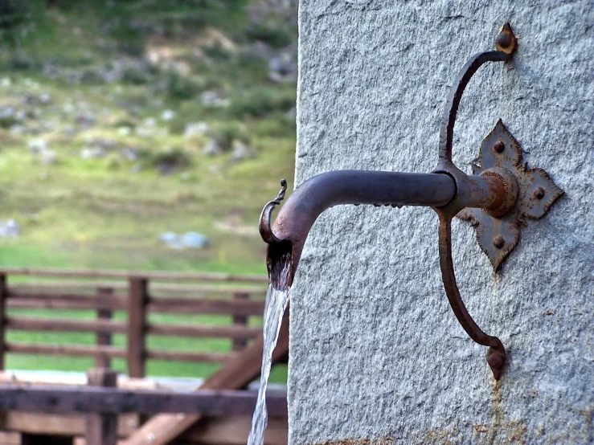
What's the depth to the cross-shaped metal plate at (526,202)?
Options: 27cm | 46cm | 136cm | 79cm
136cm
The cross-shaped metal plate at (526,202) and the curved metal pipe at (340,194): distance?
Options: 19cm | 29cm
29cm
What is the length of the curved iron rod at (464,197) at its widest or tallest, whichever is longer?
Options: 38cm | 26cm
38cm
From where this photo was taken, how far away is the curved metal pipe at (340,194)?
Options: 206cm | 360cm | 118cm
118cm
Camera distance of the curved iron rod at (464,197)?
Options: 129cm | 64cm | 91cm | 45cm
129cm
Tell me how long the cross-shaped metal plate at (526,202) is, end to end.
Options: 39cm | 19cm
19cm
